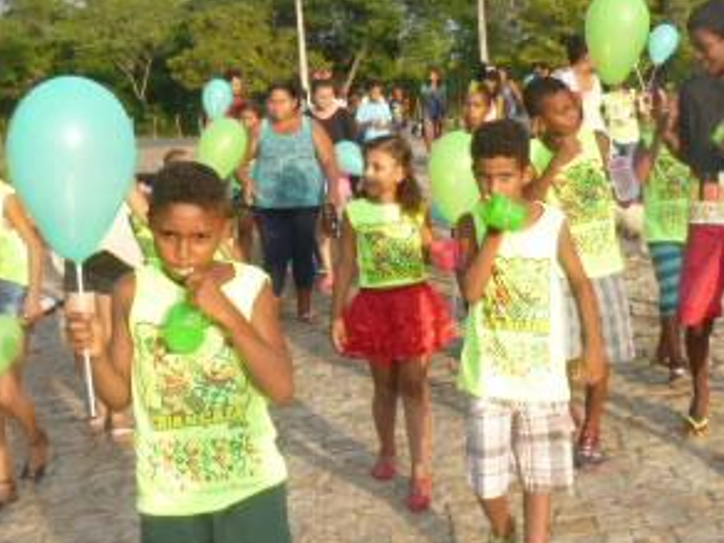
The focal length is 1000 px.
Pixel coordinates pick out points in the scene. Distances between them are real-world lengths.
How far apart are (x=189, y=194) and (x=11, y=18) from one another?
178 feet

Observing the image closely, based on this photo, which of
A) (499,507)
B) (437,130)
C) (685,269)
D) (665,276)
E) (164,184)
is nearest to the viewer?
(164,184)

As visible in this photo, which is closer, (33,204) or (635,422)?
(33,204)

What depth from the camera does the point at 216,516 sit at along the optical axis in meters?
2.53

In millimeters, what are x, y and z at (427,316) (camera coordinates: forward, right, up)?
(4312, 283, -187)

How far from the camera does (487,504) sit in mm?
3559

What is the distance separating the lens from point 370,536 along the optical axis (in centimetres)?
414

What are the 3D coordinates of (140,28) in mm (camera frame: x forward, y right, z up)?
(52439, -11829, 12962)

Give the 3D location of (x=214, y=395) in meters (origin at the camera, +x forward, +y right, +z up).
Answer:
(2.53, -0.37, -0.31)

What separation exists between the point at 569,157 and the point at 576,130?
0.26 m

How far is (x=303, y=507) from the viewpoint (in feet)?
14.8

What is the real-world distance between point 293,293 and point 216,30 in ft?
133

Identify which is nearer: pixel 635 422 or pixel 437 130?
pixel 635 422

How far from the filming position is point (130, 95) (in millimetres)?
54917

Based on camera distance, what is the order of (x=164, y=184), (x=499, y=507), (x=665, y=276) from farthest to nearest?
(x=665, y=276)
(x=499, y=507)
(x=164, y=184)

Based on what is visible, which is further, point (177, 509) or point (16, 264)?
point (16, 264)

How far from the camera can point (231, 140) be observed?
6984 mm

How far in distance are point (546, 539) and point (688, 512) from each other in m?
0.81

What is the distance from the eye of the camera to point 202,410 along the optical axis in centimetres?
253

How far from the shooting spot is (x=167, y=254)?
97.5 inches

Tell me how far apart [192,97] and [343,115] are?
4517cm

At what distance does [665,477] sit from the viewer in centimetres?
438

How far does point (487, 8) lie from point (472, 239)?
170 ft
